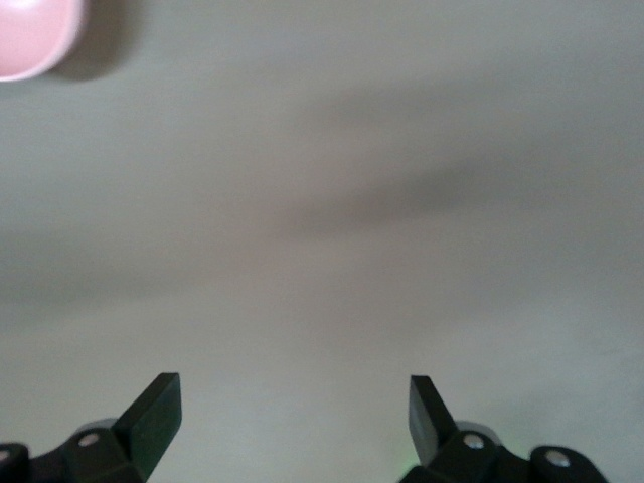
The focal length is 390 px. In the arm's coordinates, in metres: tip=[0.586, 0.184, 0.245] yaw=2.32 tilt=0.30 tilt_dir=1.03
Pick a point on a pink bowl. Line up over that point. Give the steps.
Pink bowl: pixel (30, 34)
Spot straight below the gripper: (289, 205)
Error right in the image ~ -0.193 m
Error up in the image ~ 0.151 m
Image right, in the arm's axes = (cos(yaw), sin(yaw)) = (cos(2.32), sin(2.32)) = (-0.681, 0.732)
Image up, in the arm's axes = (-sin(yaw), cos(yaw)) = (-0.732, -0.681)
Move = error right * image right + error up * image up = -0.193 * (-0.681, 0.732) + 0.151 * (-0.732, -0.681) = (0.021, -0.244) m
Target = tip + move = (0.586, 0.184) + (0.021, -0.244) = (0.607, -0.060) m
Length of the move = sqrt(0.021**2 + (-0.244)**2) = 0.245 m
Lined up before moving (within 0.02 m)? 0.245 >= 0.02, so no
